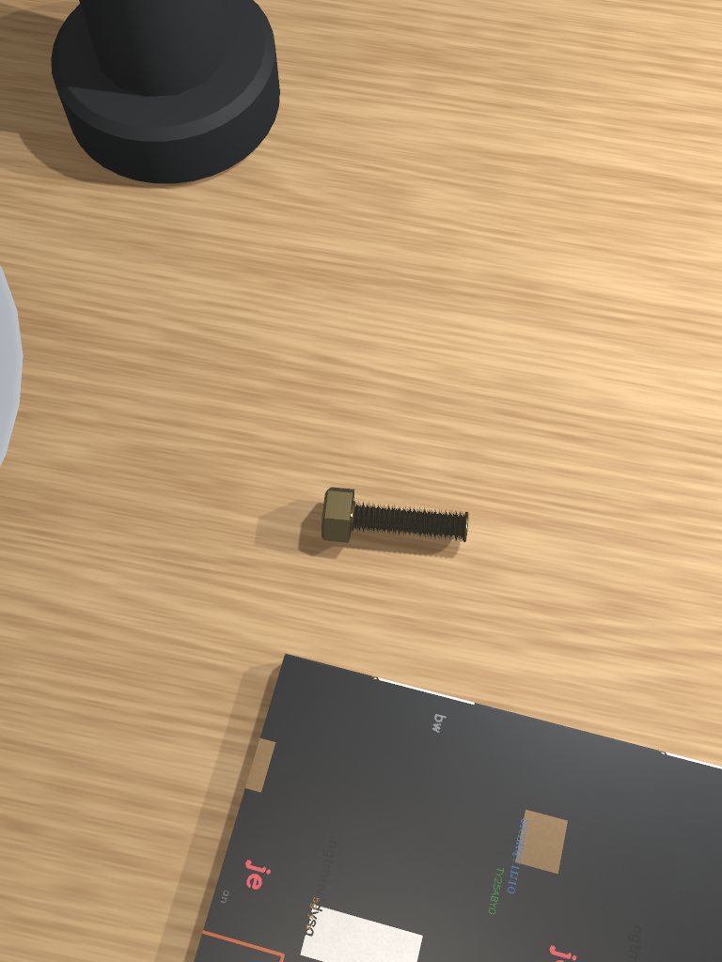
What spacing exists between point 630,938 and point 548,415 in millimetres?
192

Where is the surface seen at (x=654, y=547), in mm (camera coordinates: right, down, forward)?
(111, 25, 405)

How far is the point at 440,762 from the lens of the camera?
1.196 feet

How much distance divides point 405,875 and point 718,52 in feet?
1.285

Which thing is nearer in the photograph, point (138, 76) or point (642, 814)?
point (642, 814)

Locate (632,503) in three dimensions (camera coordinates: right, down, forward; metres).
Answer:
(0.104, 0.008, 0.412)

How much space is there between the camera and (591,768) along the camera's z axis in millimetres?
363

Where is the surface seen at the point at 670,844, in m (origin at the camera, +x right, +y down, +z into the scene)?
(0.102, 0.120, 0.354)

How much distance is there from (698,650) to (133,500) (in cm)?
21.9

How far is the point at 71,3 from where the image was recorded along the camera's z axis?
514 mm

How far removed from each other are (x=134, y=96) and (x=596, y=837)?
340mm

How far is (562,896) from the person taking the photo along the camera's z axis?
348 mm

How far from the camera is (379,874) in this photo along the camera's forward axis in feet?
1.151

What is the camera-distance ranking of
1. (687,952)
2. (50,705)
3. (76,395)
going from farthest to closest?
1. (76,395)
2. (50,705)
3. (687,952)

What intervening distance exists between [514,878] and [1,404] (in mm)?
253

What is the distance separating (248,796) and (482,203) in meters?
0.267

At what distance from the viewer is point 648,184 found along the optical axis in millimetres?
471

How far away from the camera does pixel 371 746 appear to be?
0.367 m

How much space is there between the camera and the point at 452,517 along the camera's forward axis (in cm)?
39.5

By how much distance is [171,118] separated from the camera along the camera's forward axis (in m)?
0.442

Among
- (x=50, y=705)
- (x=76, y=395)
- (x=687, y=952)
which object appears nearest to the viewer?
(x=687, y=952)

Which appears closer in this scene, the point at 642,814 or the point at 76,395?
the point at 642,814
